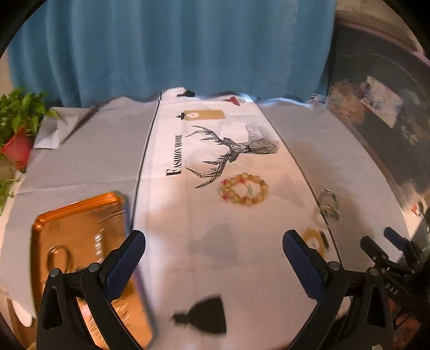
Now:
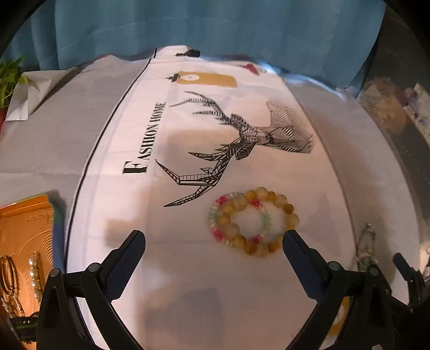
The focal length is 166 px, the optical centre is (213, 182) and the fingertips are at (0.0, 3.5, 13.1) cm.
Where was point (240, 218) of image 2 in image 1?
[235, 188]
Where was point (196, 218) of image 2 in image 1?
[212, 191]
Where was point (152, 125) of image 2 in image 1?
[177, 149]
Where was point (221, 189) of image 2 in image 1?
[223, 176]
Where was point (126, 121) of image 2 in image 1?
[159, 147]
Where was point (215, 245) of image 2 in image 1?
[224, 202]
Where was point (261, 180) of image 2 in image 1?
[244, 170]
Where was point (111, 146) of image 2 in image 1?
[153, 162]
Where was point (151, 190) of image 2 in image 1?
[186, 182]
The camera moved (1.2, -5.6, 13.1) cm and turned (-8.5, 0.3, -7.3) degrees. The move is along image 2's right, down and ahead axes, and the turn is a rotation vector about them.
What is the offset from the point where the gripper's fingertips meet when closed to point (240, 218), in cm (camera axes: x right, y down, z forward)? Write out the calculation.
In image 1: (235, 188)
Lens distortion: small
Corrected for the turn = (235, 188) rotated by (8.5, -0.3, 7.3) degrees = (235, 166)
Disparity in y = 166 - 218 = -52 px
Pixels from centre = 166 - 182 = -16 px
Depth = (focal length * move down - pixels from centre * move ahead) / disparity = (166 * (-5.6) - (-16) * 13.1) / (-52) = (-929.6 - (-209.6)) / (-52) = -720 / (-52) = 13.8 cm
Right of the camera = (x - centre x) * depth / focal length = (240 - 213) * 13.8 / 166 = 2.2 cm
Down from the camera = (y - centre y) * depth / focal length = (218 - 182) * 13.8 / 166 = 3.0 cm
Offset = (right, down, depth) - fingertips = (2.2, 3.0, 13.8) - (0.0, 3.5, 13.1) = (2.2, -0.5, 0.7) cm
Would the fingertips close on that exact spot? maybe
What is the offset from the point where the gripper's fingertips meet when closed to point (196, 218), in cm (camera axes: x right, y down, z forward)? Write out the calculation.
In image 1: (212, 191)
Lens distortion: small
Corrected for the turn = (212, 191) rotated by (8.5, -0.3, 7.3) degrees = (212, 166)
Disparity in y = 166 - 218 = -52 px
Pixels from centre = 166 - 182 = -16 px
Depth = (focal length * move down - pixels from centre * move ahead) / disparity = (166 * (-5.6) - (-16) * 13.1) / (-52) = (-929.6 - (-209.6)) / (-52) = -720 / (-52) = 13.8 cm
Right of the camera = (x - centre x) * depth / focal length = (196 - 213) * 13.8 / 166 = -1.4 cm
Down from the camera = (y - centre y) * depth / focal length = (218 - 182) * 13.8 / 166 = 3.0 cm
Offset = (right, down, depth) - fingertips = (-1.4, 3.0, 13.8) - (0.0, 3.5, 13.1) = (-1.4, -0.5, 0.7) cm
Would the fingertips close on that exact spot? maybe
